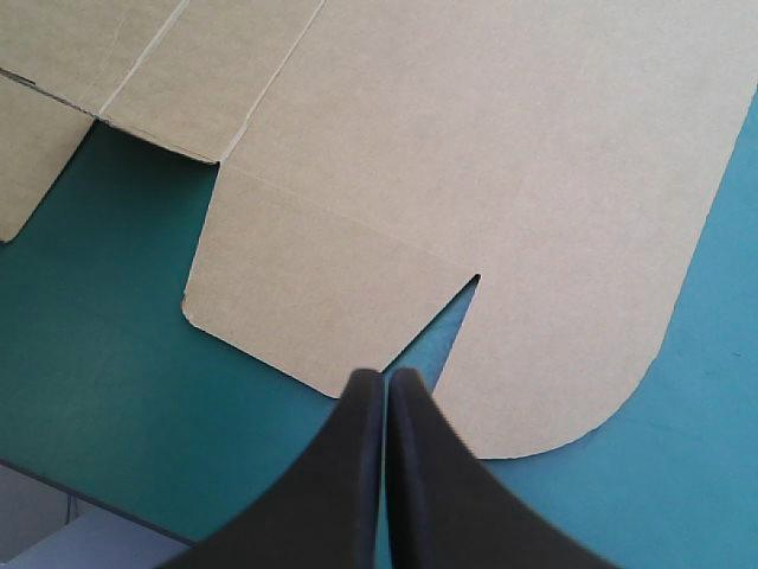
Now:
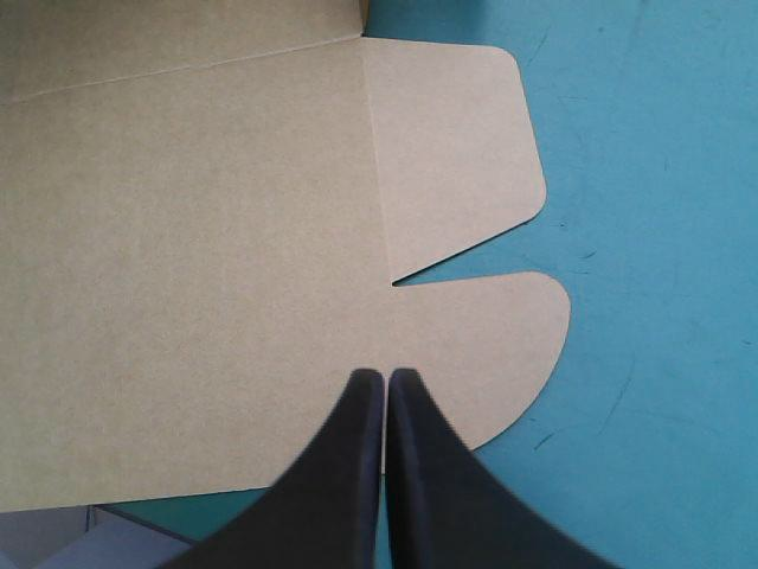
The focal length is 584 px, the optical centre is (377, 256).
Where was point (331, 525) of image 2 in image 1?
on the gripper
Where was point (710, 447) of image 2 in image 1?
[697, 457]
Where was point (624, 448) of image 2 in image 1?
[613, 455]
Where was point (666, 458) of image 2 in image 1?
[653, 466]
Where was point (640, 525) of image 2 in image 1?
[626, 532]
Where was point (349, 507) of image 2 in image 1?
on the gripper
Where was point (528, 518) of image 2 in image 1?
on the gripper
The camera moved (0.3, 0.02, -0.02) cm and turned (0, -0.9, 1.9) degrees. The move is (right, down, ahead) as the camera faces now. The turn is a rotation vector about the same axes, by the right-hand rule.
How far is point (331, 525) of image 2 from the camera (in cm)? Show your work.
Match in image 1: it moves with the camera, so can't triangulate
Depth ≈ 6.7 cm
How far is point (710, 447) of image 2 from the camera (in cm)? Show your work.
Match in image 1: (697, 457)
Lens distortion: small
With the camera's turn undone = (697, 457) rotated by (0, 0.9, -1.9) degrees = (716, 448)
Parallax in x = 716 − 710 = 6 px, too small to triangulate
Depth ≈ 28.9 cm
